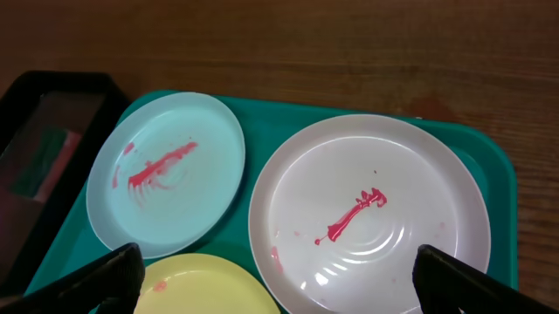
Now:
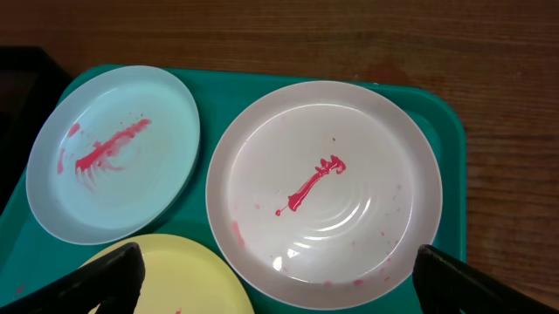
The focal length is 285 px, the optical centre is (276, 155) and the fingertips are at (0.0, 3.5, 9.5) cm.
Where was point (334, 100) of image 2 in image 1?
[377, 134]
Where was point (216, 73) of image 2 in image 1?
[262, 102]
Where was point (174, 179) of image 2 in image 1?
[218, 202]
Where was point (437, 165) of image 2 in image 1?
[484, 206]
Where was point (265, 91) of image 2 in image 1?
[310, 121]
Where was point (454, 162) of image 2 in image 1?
[504, 204]
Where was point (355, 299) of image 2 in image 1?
out of view
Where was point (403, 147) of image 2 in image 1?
[448, 185]
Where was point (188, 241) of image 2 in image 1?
[229, 263]
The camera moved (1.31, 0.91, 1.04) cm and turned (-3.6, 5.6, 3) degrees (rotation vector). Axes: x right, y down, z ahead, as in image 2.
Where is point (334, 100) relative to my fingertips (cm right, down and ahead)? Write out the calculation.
Same point in image 1: (377, 134)
Lens distortion: small
Corrected for the turn = (377, 134) rotated by (3.6, -5.6, -3) degrees = (346, 112)
Shift in x = 346 - 334 = 12 px
Pixels from centre = 346 - 276 = 70 px
Depth = (focal length * move right - pixels from centre * move ahead) / shift = (285 * 1.31 - 70 * 1.04) / 12 = (373.35 - 72.8) / 12 = 300.55 / 12 = 25.0 cm
Right of the camera = (x - centre x) * depth / focal length = (334 - 276) * 25.0 / 285 = 5.1 cm
Down from the camera = (y - centre y) * depth / focal length = (100 - 155) * 25.0 / 285 = -4.8 cm
Offset = (right, down, depth) - fingertips = (5.1, -4.8, 25.0) - (0.0, 3.5, 9.5) = (5.1, -8.3, 15.5) cm
Between the fingers? no
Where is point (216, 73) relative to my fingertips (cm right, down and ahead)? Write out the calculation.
Same point in image 1: (262, 102)
Lens distortion: small, but there's too little parallax to triangulate reliably
Depth by eye ≈ 29.4 cm
Right of the camera = (x - centre x) * depth / focal length = (216 - 276) * 29.4 / 285 = -6.2 cm
Down from the camera = (y - centre y) * depth / focal length = (73 - 155) * 29.4 / 285 = -8.5 cm
Offset = (right, down, depth) - fingertips = (-6.2, -8.5, 29.4) - (0.0, 3.5, 9.5) = (-6.2, -12.0, 19.9) cm
Between the fingers? no
